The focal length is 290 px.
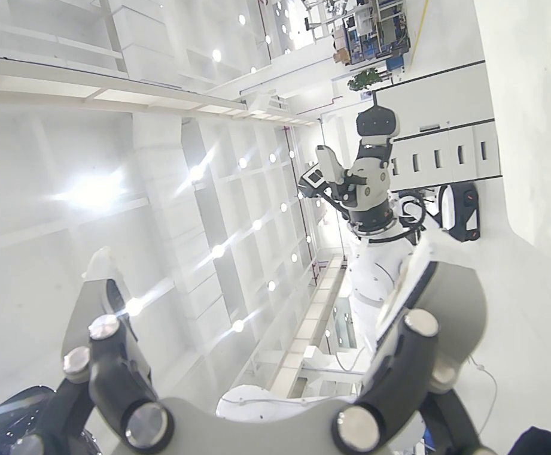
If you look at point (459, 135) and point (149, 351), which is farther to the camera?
point (149, 351)

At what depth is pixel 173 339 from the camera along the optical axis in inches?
154.93

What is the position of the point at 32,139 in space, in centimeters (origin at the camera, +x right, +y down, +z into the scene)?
(-257.2, -95.0, 268.2)

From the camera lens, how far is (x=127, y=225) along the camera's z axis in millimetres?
3557

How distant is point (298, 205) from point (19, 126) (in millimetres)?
5845

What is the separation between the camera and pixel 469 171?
1811 mm

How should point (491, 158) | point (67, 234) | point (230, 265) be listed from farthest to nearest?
point (230, 265)
point (67, 234)
point (491, 158)

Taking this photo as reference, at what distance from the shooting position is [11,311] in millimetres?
2426

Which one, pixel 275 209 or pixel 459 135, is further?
pixel 275 209

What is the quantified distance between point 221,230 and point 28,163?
2924 mm

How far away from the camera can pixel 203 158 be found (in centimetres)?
481.4

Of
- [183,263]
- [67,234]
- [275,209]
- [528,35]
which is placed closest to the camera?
[528,35]

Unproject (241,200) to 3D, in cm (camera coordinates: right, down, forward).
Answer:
(-62.3, -56.8, 546.8)

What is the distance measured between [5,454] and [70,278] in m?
3.209

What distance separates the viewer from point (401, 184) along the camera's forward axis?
1.976 m

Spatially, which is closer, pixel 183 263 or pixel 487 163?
pixel 487 163

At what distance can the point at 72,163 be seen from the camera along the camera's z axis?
3021 mm

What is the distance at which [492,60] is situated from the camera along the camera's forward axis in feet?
1.574

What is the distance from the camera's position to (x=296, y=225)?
283.67 inches

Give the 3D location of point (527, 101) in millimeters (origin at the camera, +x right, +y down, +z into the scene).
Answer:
(338, -169, 397)

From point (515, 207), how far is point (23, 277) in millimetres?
3612

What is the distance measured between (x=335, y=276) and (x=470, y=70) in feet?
18.907

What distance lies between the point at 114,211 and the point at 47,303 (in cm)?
131.0
